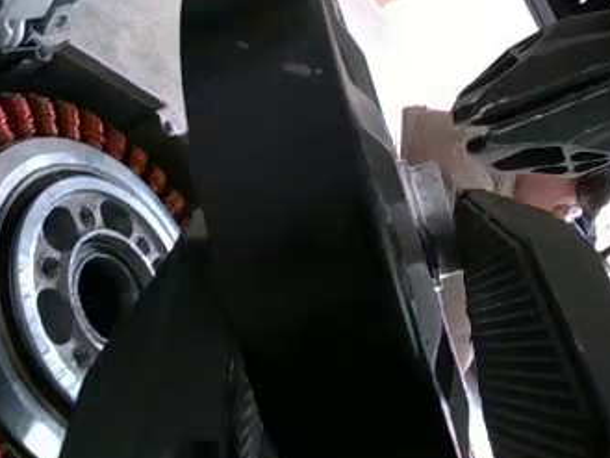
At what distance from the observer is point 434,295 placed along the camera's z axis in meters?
0.09

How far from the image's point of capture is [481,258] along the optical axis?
0.09 metres

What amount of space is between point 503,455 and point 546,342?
20mm

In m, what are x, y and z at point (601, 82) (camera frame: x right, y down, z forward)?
(0.062, -0.031, 0.151)

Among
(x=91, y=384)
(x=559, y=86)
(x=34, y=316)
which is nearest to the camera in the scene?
(x=91, y=384)

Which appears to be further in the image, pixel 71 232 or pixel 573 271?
pixel 71 232

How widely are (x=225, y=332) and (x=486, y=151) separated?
8.3 centimetres

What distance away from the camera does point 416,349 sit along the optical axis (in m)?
0.07

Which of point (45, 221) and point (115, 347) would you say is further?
point (45, 221)

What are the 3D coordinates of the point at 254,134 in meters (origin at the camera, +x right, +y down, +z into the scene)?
(-0.005, -0.009, 0.066)

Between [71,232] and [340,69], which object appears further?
[71,232]

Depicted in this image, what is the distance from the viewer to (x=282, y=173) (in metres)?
0.07

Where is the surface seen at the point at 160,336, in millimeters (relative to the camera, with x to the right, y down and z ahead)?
(-13, 10, 67)

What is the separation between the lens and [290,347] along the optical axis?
6.6 centimetres

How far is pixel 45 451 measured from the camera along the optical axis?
111mm

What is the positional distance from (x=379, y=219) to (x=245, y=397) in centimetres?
2.1

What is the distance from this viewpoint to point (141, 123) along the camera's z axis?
16.4cm

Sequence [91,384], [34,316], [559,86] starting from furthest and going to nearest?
[559,86] → [34,316] → [91,384]

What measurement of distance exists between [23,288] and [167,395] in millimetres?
64

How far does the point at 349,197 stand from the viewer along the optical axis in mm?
65

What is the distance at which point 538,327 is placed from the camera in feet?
0.23
